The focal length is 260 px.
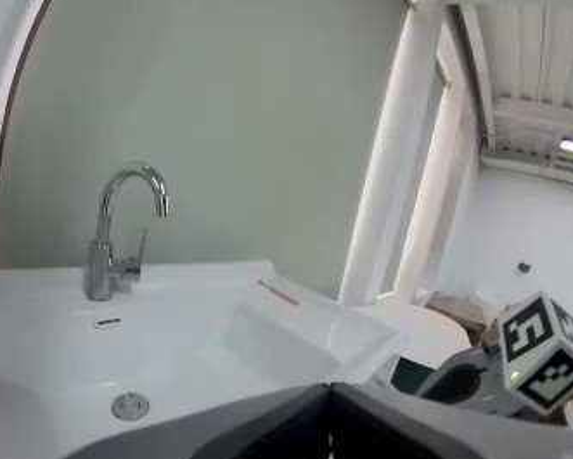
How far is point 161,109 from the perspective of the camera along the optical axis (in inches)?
25.05

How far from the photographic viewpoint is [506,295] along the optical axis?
2.88 meters

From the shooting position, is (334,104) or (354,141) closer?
(334,104)

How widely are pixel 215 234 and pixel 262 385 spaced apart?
49.9cm

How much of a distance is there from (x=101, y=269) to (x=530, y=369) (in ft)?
2.01

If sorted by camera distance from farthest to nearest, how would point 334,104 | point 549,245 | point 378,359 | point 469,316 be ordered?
point 549,245 > point 469,316 > point 334,104 > point 378,359

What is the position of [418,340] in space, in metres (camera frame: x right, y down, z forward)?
(0.617, 0.519, 1.062)

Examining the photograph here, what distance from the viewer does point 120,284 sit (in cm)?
50.1

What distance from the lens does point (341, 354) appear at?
0.46 meters

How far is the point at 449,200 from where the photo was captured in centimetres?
243.9

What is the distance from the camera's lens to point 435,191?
203.8 cm

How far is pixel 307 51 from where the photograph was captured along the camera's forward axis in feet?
3.00

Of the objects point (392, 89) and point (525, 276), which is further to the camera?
point (525, 276)

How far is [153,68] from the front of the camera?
0.59 metres

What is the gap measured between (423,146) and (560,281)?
3023mm

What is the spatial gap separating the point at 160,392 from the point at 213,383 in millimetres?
106

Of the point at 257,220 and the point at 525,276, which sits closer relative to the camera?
the point at 257,220

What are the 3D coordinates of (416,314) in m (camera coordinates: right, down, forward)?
(0.812, 0.526, 1.452)

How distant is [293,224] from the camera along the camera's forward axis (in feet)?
3.58

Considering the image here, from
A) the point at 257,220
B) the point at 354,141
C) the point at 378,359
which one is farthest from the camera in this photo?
the point at 354,141

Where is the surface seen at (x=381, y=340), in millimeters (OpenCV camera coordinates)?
(202, 237, 501)

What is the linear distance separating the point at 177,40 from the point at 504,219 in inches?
161.40

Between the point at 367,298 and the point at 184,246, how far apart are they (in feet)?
3.66
